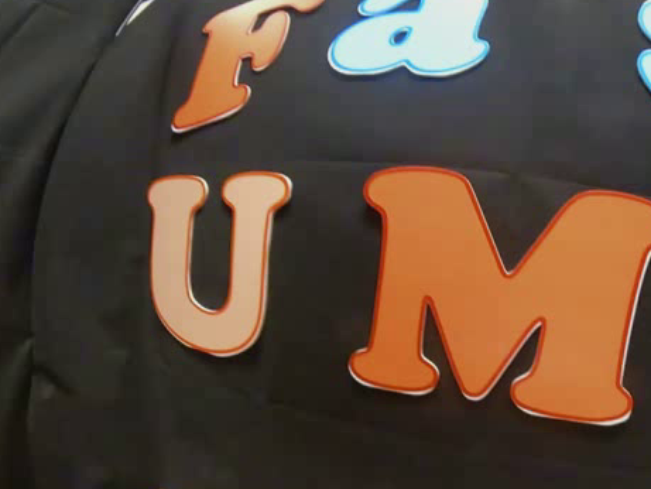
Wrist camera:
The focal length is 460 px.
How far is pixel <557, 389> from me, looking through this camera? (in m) About 0.429 m
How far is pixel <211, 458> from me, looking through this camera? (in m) About 0.718 m
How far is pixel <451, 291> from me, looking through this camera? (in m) About 0.497 m
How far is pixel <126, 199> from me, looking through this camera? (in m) About 0.839 m
